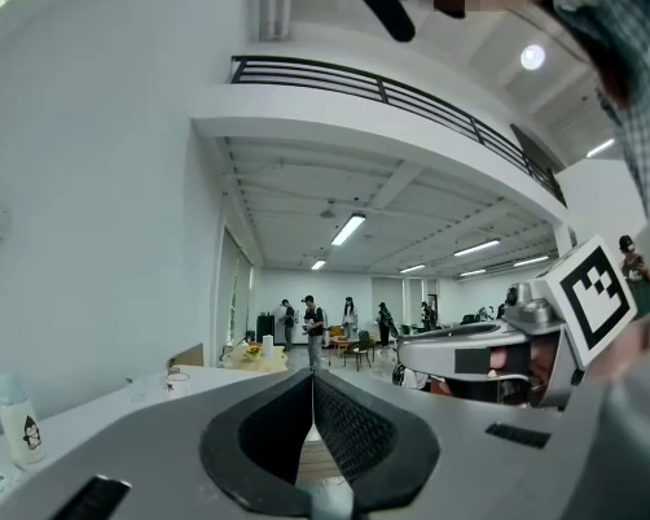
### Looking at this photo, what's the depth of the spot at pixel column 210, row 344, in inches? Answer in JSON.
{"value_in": 69.6}

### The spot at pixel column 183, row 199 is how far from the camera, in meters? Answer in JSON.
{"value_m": 1.189}

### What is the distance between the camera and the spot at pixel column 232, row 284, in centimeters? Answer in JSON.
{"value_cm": 350.7}

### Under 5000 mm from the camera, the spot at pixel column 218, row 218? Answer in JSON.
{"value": true}

